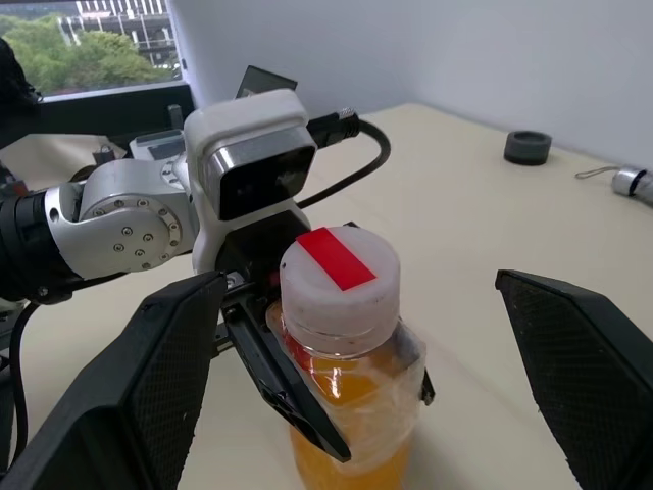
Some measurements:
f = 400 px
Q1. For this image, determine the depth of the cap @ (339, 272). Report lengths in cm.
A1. ~13.1 centimetres

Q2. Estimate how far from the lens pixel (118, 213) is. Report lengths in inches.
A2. ~9.1 inches

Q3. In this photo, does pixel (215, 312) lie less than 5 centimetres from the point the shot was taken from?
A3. No

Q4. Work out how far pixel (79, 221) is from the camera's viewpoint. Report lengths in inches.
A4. ~9.1 inches

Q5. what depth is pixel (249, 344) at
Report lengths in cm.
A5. ~16.3 centimetres

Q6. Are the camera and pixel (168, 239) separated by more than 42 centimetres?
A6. No

